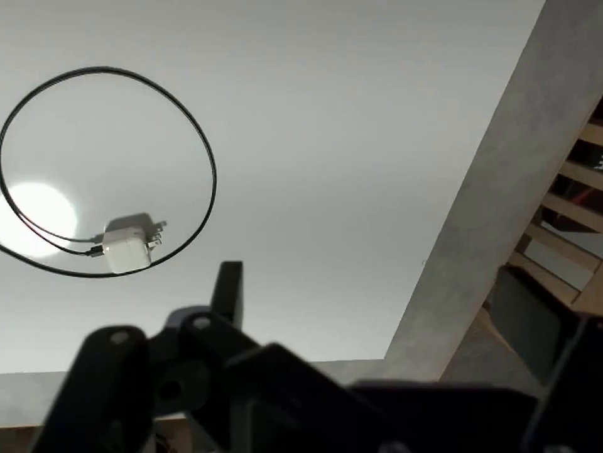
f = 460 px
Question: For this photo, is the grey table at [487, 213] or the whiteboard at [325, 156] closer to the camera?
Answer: The closer one is the whiteboard.

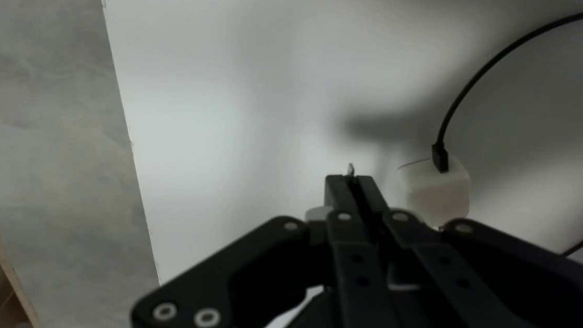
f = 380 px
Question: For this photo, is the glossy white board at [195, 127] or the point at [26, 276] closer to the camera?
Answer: The closer one is the glossy white board at [195, 127].

